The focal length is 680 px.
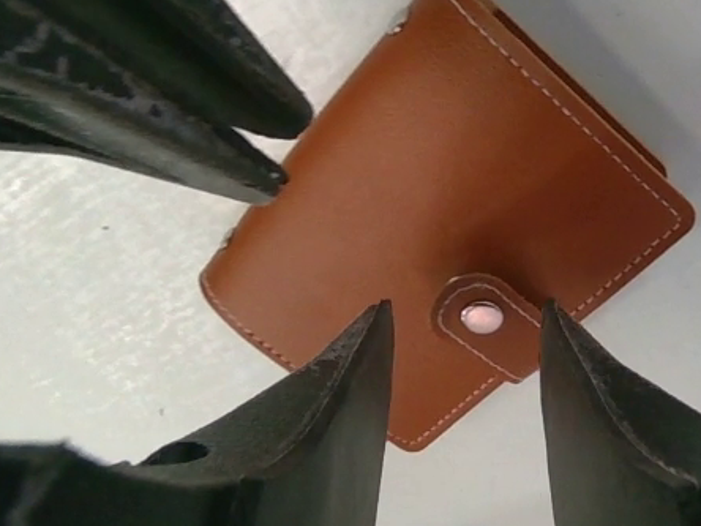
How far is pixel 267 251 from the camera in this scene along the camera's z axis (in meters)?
0.18

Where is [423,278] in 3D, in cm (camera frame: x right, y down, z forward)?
(1.8, 0.4, 16.4)

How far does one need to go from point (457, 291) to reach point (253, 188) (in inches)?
2.70

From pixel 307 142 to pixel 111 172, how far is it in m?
0.06

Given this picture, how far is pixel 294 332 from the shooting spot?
0.598 ft

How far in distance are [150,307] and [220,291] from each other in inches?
1.63

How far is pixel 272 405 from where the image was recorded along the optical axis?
94 mm

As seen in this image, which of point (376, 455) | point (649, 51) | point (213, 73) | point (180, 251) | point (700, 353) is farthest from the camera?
point (180, 251)

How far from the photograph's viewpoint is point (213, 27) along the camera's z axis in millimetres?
87

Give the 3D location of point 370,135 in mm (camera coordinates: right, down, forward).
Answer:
(5, -29, 155)

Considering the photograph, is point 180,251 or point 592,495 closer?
point 592,495

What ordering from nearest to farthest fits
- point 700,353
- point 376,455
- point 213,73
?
point 213,73 < point 376,455 < point 700,353

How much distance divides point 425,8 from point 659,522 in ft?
0.38

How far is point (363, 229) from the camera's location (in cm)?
16.5

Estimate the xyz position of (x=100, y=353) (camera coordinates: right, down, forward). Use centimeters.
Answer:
(-7.7, 2.8, 23.1)

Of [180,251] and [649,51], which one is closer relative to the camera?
[649,51]

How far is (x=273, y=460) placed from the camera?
73mm

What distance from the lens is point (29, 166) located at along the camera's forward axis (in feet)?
0.67

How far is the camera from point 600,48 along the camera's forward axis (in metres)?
0.15

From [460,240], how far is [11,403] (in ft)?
0.58

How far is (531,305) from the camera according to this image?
0.16m

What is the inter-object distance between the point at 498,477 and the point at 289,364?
0.264ft

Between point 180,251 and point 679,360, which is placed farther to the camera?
point 180,251
